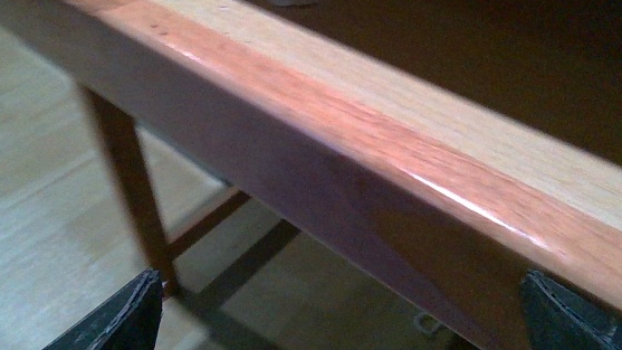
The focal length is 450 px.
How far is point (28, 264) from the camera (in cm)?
88.8
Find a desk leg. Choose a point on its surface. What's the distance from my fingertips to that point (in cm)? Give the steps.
Where the fingertips would meet: at (337, 286), depth ~ 10.0 cm
Desk leg: at (135, 172), depth ~ 64.1 cm
Ahead = object depth - fingertip depth = 64.1 - 10.0 = 54.1 cm
Right of the fingertips ~ -24.9 cm
Down from the fingertips ~ -4.2 cm
Total distance = sqrt(ahead**2 + right**2 + down**2) = sqrt(54.1**2 + (-24.9)**2 + (-4.2)**2) = 59.7 cm
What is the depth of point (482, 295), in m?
0.114
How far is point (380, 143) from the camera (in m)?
0.119
